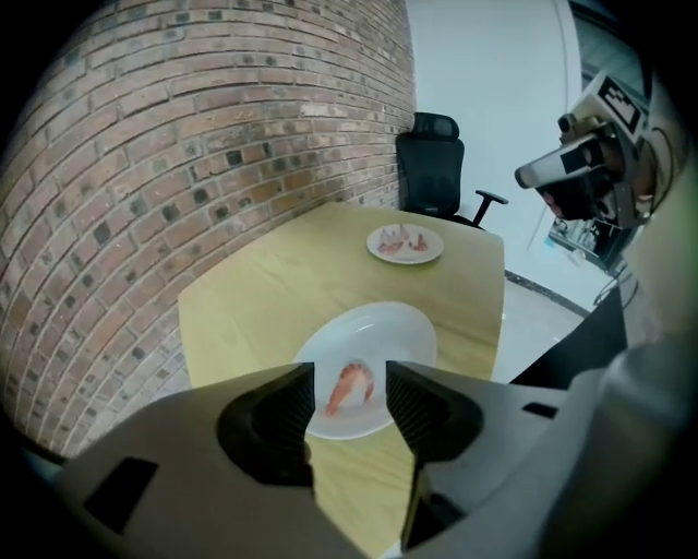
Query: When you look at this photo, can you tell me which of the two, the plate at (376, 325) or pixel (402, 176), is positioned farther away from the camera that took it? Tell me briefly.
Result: Looks like pixel (402, 176).
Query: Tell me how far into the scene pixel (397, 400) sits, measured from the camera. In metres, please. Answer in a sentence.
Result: I'd say 0.080 meters.
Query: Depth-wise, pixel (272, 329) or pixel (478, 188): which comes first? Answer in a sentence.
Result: Pixel (272, 329) is nearer.
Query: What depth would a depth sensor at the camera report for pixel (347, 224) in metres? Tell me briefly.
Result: Around 0.440 meters.
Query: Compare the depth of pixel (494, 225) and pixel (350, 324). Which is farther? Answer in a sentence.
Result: That's pixel (494, 225).
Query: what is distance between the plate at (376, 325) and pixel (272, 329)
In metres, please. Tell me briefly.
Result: Just about 0.148 meters.
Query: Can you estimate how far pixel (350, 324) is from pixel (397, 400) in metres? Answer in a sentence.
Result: That's roughly 0.124 meters.
